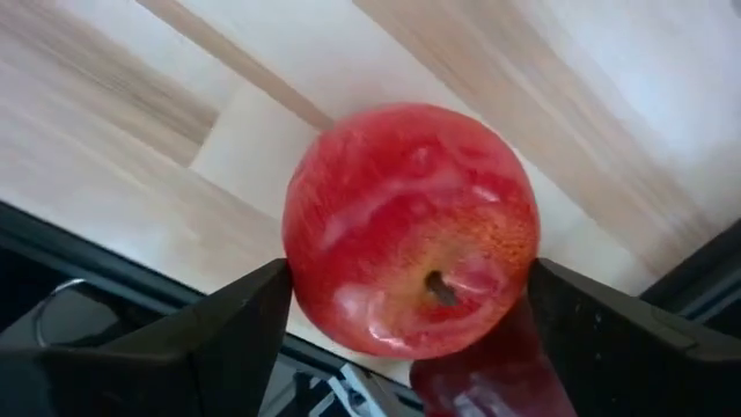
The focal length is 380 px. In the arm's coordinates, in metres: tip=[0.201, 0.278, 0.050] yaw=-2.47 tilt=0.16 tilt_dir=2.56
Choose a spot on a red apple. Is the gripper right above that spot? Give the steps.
Red apple: pixel (412, 232)
Spot straight below the gripper: (410, 274)
Offset right in the picture ~ -0.002 m
Offset up in the picture ~ 0.022 m
Picture right, in the arm's axes = (cos(yaw), sin(yaw)) = (cos(-2.47), sin(-2.47)) = (-0.783, -0.622)
Picture up, in the arm's axes = (-sin(yaw), cos(yaw)) = (0.622, -0.783)
Move = offset right * picture right + offset up * picture up = -0.002 * (-0.783, -0.622) + 0.022 * (0.622, -0.783) = (0.015, -0.016) m
Goal = tip + move = (0.201, 0.278) + (0.015, -0.016) = (0.216, 0.262) m
Distance to move = sqrt(0.015**2 + (-0.016)**2) = 0.022 m
Lined up (within 0.02 m)? 0.022 >= 0.02, so no
